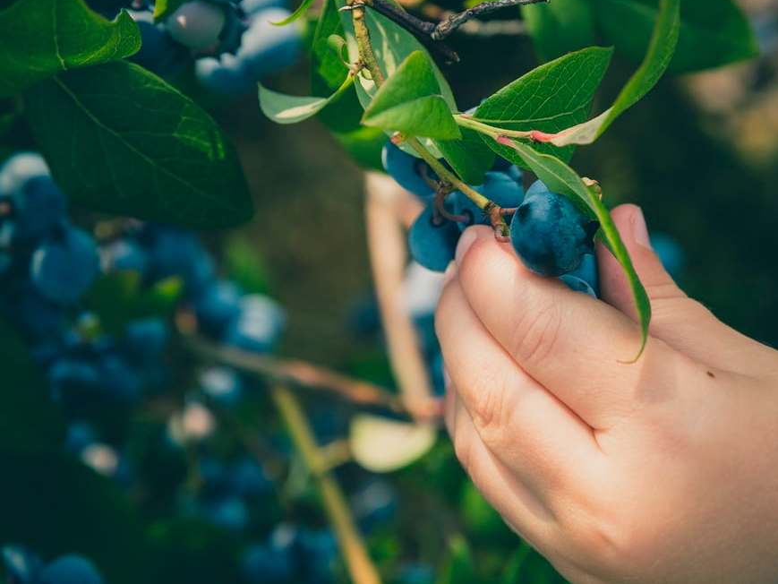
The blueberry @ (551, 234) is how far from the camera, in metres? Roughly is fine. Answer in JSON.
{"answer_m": 0.21}

